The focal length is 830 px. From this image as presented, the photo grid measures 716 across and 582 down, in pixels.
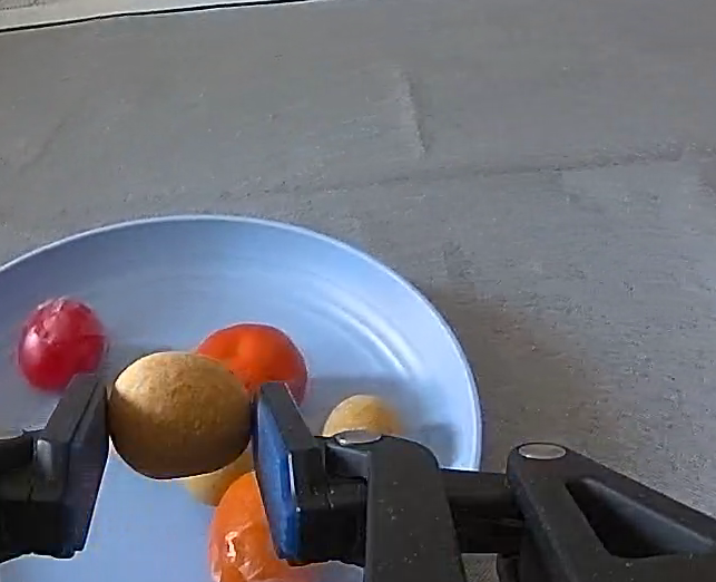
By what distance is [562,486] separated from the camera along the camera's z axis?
90mm

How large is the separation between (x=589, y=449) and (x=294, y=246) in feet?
0.430

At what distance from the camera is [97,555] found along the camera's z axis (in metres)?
0.237

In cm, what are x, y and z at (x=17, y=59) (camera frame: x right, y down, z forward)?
(-21.5, -14.7, 48.5)

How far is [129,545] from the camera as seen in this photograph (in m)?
0.241

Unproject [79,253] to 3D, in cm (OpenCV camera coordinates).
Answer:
(-10.7, -1.4, 30.9)

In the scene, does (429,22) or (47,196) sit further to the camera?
(429,22)

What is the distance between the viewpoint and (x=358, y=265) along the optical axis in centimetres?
30.0

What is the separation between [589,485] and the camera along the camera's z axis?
9.1 cm

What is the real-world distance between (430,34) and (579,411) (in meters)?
0.284

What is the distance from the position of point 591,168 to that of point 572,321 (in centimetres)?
10.1

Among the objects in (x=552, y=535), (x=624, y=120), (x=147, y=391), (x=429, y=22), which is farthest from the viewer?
(x=429, y=22)

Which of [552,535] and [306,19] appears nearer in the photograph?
[552,535]

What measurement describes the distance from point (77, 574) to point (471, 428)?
0.408 feet

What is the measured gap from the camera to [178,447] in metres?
0.128

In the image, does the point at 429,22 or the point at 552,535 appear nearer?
the point at 552,535

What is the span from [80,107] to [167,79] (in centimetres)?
5.3

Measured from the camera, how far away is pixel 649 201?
365mm

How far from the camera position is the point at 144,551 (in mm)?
240

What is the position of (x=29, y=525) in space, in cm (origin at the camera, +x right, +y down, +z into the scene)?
(-3.9, 2.9, 9.3)

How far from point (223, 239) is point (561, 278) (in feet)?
0.445

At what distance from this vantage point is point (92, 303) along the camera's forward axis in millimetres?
309

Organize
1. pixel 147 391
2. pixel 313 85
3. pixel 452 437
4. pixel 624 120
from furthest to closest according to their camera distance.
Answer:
pixel 313 85 > pixel 624 120 > pixel 452 437 > pixel 147 391
